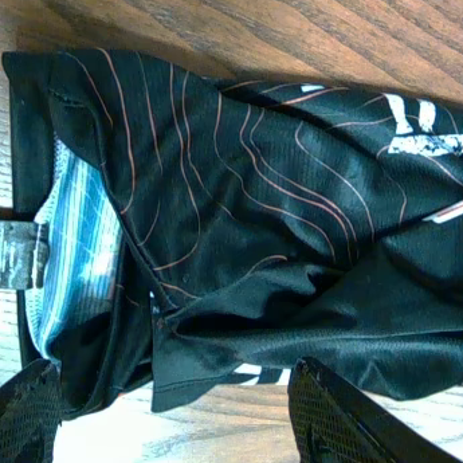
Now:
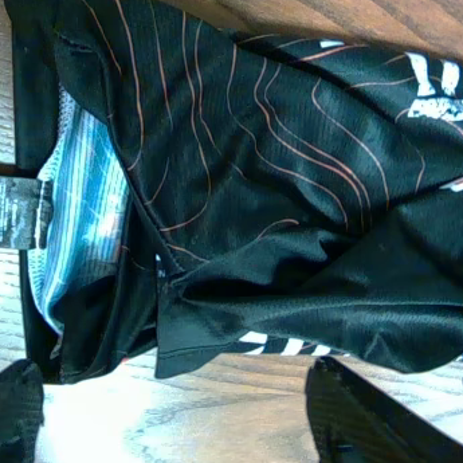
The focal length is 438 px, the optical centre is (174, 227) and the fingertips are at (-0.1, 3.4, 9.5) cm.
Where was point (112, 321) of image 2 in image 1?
[108, 357]
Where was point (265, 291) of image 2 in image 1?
[256, 325]
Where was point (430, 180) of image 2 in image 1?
[412, 213]
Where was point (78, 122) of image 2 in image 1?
[72, 168]
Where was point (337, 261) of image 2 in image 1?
[325, 293]
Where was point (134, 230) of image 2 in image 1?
[128, 268]
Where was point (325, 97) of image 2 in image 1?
[308, 138]
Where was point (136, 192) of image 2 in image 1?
[129, 234]
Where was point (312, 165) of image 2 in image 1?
[297, 202]
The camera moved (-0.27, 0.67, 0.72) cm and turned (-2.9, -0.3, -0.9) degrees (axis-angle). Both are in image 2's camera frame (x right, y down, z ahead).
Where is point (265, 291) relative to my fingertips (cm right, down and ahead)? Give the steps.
Same point in image 1: (256, 325)
Lens distortion: small
With the camera's turn undone = (256, 325) rotated by (2.9, 0.3, 0.9) degrees = (256, 303)
Shift in y = 303 - 291 = 12 px
Pixels from centre = 303 - 227 = 76 px
Depth = (focal length × move down - pixels from centre × move ahead) / shift = (438 × 0.67 - 76 × 0.72) / 12 = (293.46 - 54.72) / 12 = 238.74 / 12 = 19.9 cm
Right of the camera = (x - centre x) × depth / focal length = (265 - 174) × 19.9 / 438 = 4.1 cm
Down from the camera = (y - centre y) × depth / focal length = (291 - 227) × 19.9 / 438 = 2.9 cm
From the fingertips = (right, down, depth) - fingertips = (4.1, 2.9, 19.9) - (-0.1, 3.4, 9.5) = (4.2, -0.5, 10.4) cm
Between the fingers? no
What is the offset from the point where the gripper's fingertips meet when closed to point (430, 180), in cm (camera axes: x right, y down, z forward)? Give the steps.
Same point in image 1: (412, 213)
Lens distortion: small
With the camera's turn undone = (412, 213) rotated by (2.9, 0.3, 0.9) degrees = (416, 194)
Shift in x = 416 - 430 = -14 px
Pixels from centre = 416 - 174 = 242 px
Depth = (focal length × move right - pixels from centre × move ahead) / shift = (438 × (-0.27) - 242 × 0.72) / (-14) = (-118.26 - 174.24) / (-14) = -292.5 / (-14) = 20.9 cm
Right of the camera = (x - centre x) × depth / focal length = (430 - 174) × 20.9 / 438 = 12.2 cm
Down from the camera = (y - centre y) × depth / focal length = (180 - 227) × 20.9 / 438 = -2.2 cm
From the fingertips = (right, down, depth) - fingertips = (12.2, -2.2, 20.9) - (-0.1, 3.4, 9.5) = (12.3, -5.6, 11.4) cm
Between the fingers? no
